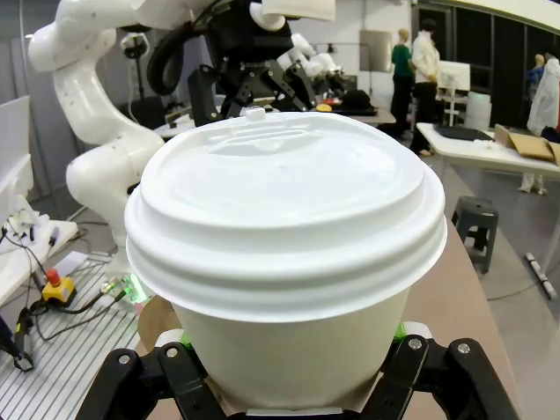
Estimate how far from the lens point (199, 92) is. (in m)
0.29 m.
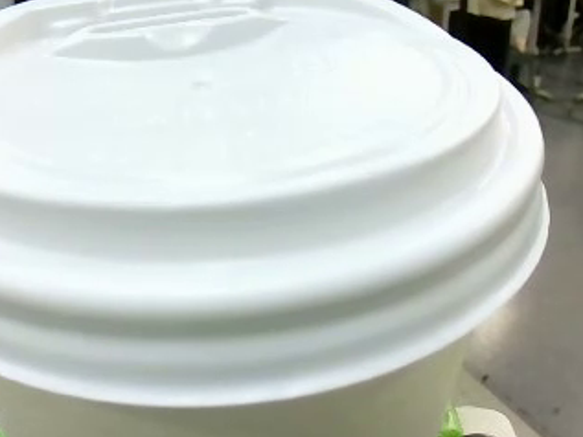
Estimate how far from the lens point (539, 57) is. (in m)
5.26 m.
